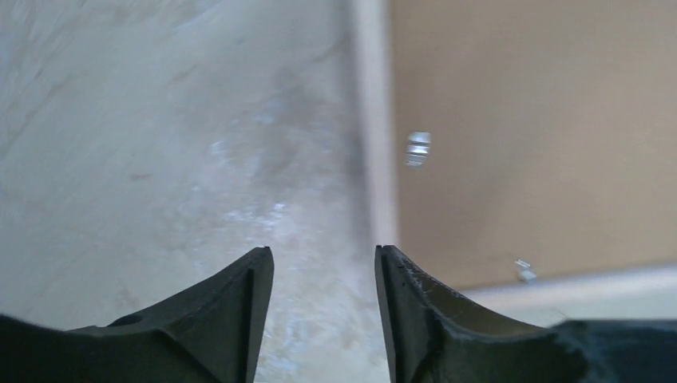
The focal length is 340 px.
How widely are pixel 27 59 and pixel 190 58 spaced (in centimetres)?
8.8

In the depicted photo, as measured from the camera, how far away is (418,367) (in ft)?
0.241

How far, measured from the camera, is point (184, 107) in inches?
7.96

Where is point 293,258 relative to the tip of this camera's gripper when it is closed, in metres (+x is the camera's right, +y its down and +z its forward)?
(-0.027, 0.018, 0.088)

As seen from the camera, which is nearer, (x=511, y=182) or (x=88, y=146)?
(x=88, y=146)

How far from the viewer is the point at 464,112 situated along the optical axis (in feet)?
0.708

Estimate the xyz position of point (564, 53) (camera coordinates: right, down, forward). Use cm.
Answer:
(13.7, -8.8, 20.9)

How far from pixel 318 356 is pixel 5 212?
8.94 inches

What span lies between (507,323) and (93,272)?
0.843 feet

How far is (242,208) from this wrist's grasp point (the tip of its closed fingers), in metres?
0.096

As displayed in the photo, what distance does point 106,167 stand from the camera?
208 millimetres

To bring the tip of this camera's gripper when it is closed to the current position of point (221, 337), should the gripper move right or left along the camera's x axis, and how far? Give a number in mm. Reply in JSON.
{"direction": "left", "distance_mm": 21}

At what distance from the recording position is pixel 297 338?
0.838 ft

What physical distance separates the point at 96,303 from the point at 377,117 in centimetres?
22.8

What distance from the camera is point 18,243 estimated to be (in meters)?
0.218

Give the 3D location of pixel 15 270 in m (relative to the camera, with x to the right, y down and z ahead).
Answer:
(-0.215, 0.049, 0.222)

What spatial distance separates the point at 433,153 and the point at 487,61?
2.51 inches

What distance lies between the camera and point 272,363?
0.260 metres

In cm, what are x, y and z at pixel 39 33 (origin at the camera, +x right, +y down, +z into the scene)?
(-16.6, -8.8, 18.6)

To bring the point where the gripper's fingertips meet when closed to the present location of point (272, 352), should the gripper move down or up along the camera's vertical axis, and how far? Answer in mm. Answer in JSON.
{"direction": "down", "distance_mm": 94}

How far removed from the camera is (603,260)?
0.823 ft

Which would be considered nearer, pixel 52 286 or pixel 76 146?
pixel 76 146

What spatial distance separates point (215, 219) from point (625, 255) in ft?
0.962

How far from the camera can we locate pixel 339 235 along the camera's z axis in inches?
9.21

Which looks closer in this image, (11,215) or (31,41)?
(31,41)
